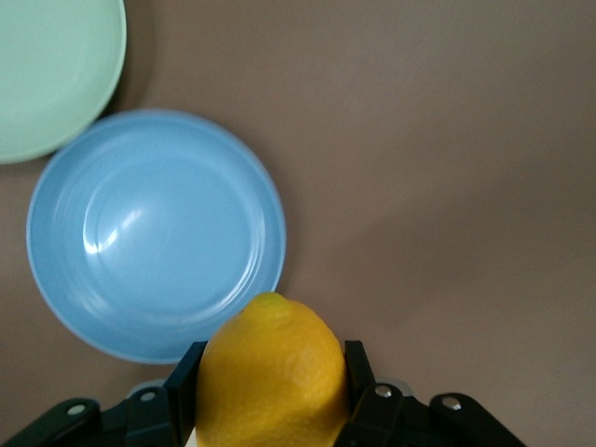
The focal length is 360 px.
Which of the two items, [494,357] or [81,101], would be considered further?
[494,357]

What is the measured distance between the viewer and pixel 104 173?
281mm

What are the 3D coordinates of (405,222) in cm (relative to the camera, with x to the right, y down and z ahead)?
(9.2, -0.3, 31.5)

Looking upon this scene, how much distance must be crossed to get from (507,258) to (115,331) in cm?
34.2

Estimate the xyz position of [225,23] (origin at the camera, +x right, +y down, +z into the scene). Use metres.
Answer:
(-0.060, -0.162, 0.288)

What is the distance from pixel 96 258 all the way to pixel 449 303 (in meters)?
0.305

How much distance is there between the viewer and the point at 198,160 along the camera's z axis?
0.942 feet

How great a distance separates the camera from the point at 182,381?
4.83 inches

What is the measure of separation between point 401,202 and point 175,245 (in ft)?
0.638

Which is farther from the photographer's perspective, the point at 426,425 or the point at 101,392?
the point at 101,392

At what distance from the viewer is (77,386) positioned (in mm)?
311

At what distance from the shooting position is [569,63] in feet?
1.008

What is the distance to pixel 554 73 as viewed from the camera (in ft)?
1.009

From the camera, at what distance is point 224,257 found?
297 millimetres

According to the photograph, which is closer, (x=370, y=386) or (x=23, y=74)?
(x=370, y=386)

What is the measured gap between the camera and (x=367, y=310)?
1.054ft

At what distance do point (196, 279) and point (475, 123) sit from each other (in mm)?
272

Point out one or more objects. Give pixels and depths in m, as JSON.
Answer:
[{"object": "lemon", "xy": [271, 372], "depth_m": 0.114}]
